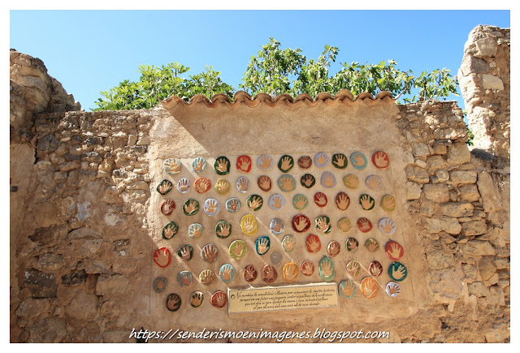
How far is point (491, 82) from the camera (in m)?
4.31
